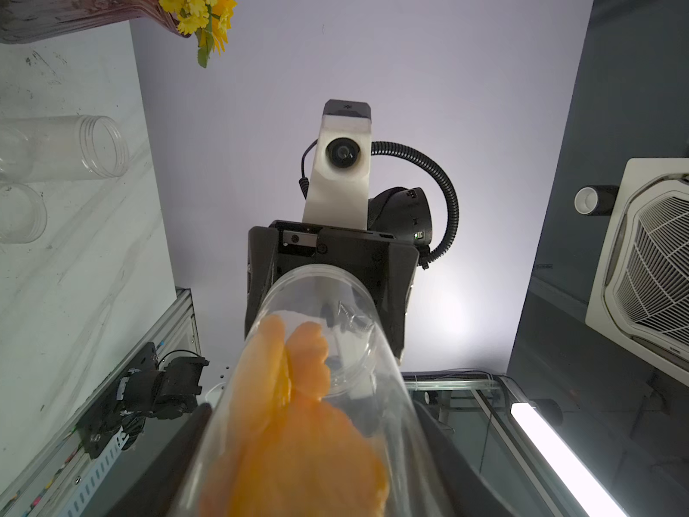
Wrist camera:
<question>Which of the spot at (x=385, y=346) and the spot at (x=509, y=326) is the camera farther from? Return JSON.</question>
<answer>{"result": "spot at (x=509, y=326)"}</answer>
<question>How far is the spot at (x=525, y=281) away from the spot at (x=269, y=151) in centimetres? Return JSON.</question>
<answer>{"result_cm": 75.1}</answer>
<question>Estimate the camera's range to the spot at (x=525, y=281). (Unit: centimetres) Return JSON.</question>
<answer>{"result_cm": 85.3}</answer>
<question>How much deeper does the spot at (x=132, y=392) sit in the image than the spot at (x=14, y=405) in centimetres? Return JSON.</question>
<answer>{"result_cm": 17.0}</answer>
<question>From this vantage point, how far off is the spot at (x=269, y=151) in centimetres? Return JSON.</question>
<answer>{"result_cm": 67.5}</answer>
